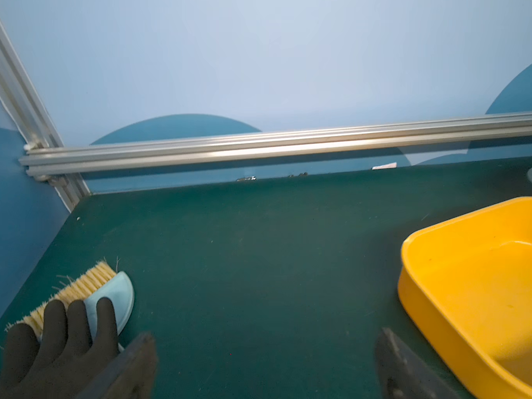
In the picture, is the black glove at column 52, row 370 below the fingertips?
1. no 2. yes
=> 2
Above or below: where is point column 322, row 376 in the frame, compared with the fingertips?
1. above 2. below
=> 2
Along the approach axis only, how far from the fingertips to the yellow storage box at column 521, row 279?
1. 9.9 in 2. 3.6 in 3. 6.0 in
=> 3
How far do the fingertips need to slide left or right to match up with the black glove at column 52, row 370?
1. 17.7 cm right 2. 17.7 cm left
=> 2
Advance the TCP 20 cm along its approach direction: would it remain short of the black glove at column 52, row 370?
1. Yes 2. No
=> 2
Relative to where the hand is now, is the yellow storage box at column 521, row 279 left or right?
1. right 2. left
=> 1
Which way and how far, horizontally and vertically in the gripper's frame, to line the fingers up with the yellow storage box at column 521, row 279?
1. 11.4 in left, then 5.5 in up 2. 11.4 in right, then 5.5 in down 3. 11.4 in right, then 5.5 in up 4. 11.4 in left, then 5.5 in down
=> 2
